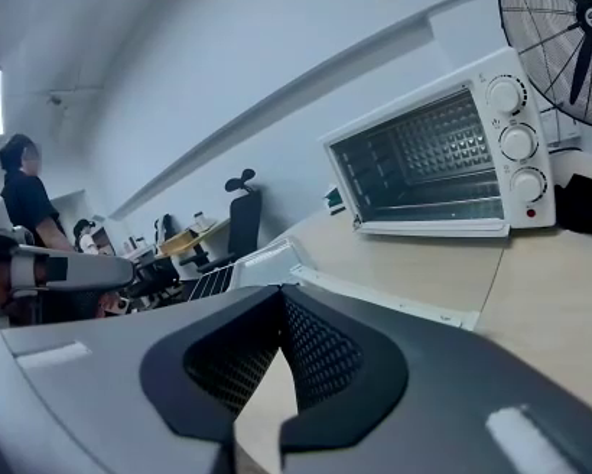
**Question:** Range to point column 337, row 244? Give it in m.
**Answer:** Around 0.58 meters.

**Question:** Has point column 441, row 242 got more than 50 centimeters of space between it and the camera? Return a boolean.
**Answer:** False

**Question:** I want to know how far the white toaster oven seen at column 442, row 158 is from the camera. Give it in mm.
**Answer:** Around 496 millimeters.

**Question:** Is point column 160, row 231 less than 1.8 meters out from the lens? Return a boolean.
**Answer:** False

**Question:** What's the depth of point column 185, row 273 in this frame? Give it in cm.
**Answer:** Around 268 centimeters.

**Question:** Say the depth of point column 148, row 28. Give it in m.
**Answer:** Around 1.26 meters.

